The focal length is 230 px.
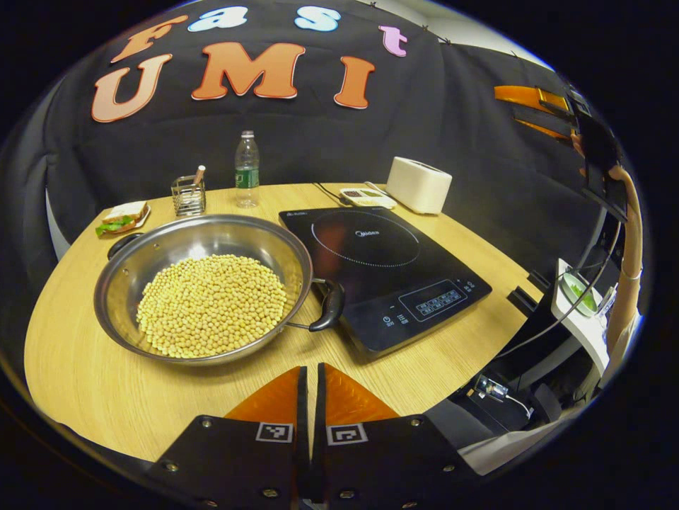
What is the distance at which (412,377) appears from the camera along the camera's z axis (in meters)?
0.219

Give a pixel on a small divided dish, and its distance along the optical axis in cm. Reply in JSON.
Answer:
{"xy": [367, 197], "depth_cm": 64.7}

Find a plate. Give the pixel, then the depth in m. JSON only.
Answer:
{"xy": [141, 219], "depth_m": 0.386}

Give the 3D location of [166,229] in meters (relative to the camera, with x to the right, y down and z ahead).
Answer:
(-0.260, -0.046, 0.269)

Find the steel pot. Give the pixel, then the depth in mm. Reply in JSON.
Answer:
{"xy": [203, 287], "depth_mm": 263}

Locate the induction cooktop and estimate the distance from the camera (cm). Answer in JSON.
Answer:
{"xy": [384, 273], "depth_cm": 30.8}

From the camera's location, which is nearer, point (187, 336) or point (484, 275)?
point (187, 336)

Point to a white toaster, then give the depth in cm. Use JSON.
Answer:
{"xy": [420, 184], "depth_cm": 58.7}

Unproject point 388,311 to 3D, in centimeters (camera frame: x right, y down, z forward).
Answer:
(5.8, 7.3, 25.0)

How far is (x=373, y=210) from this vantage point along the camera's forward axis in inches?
19.39

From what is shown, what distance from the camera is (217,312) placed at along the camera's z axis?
233mm

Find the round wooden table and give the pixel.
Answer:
(90, 383)

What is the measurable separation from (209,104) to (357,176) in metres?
0.674

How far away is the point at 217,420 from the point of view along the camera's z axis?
0.060 m

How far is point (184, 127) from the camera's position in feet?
1.621

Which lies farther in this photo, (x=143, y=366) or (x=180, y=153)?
(x=180, y=153)

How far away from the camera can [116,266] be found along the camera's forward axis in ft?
0.605

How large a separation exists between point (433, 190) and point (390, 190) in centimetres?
18.3

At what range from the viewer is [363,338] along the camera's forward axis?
21.2 centimetres

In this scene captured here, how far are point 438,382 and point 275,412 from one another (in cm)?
22.2

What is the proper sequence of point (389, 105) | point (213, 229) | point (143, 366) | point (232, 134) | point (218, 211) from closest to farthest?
1. point (143, 366)
2. point (213, 229)
3. point (218, 211)
4. point (232, 134)
5. point (389, 105)

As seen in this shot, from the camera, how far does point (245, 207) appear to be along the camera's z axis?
53.3 cm

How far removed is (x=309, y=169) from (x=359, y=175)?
0.757 feet
